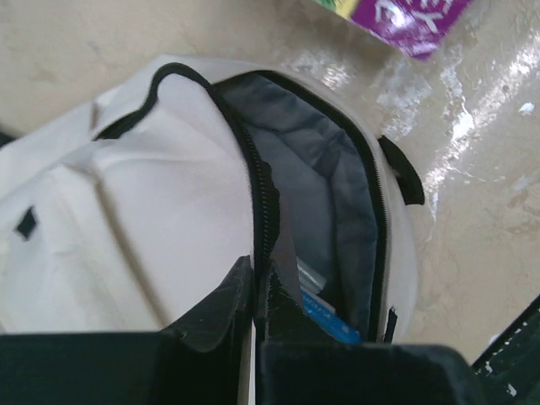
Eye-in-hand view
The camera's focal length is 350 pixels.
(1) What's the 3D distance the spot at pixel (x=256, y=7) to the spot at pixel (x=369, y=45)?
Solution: about 10.2 cm
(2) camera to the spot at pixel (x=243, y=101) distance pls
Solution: about 29.1 cm
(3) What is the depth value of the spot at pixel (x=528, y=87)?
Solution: about 26.4 cm
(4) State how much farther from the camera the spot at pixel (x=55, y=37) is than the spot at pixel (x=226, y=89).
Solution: about 5.8 cm
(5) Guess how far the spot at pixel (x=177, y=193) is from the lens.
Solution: about 21.3 cm
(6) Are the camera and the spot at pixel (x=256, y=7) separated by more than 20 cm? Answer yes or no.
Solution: yes
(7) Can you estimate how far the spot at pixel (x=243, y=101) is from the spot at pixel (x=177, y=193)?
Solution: about 11.7 cm
